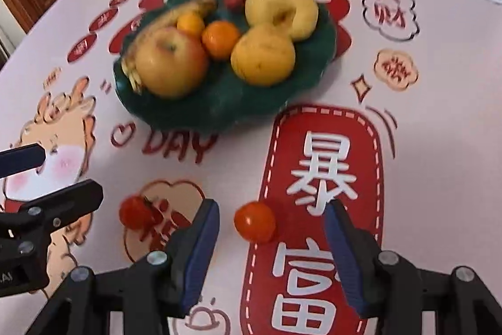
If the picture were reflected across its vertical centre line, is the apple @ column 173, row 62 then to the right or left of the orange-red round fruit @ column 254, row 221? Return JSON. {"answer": "right"}
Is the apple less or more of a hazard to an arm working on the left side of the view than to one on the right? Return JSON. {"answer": "more"}
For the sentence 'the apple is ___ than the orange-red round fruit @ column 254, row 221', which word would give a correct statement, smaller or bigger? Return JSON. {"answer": "bigger"}
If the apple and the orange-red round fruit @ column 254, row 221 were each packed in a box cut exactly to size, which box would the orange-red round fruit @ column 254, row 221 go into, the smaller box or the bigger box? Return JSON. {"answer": "the smaller box"}
